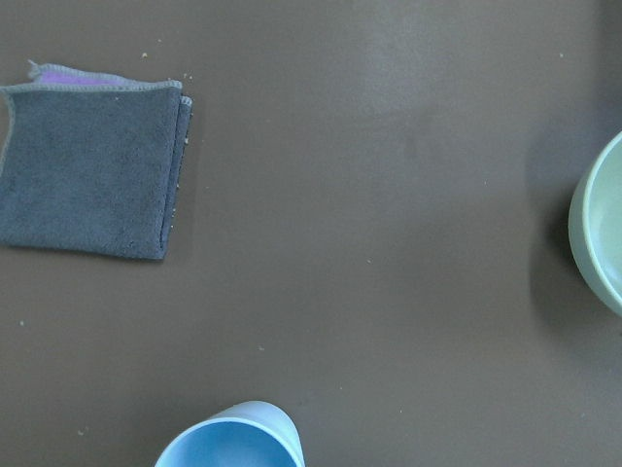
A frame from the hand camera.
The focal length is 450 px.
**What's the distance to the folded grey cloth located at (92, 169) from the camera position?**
about 31.0 cm

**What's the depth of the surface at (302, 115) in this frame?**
about 32.0 cm

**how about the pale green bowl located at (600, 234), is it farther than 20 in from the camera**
no

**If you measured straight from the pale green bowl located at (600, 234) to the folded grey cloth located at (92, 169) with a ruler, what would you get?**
about 34.1 cm

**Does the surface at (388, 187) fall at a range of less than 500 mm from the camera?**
yes

